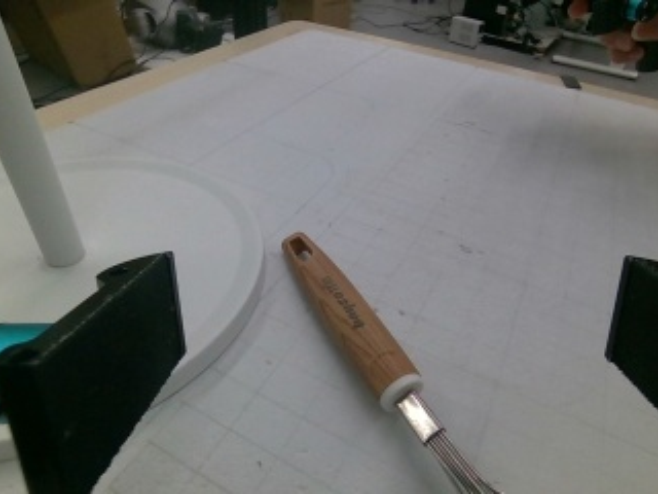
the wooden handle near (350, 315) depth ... 20.8 centimeters
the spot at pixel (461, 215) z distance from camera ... 31.3 centimeters
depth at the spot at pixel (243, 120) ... 40.9 centimeters
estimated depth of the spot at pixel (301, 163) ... 35.5 centimeters
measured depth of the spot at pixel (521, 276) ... 26.7 centimeters
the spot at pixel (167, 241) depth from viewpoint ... 25.8 centimeters
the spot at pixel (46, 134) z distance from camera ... 36.5 centimeters
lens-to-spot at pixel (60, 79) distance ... 201.8 centimeters
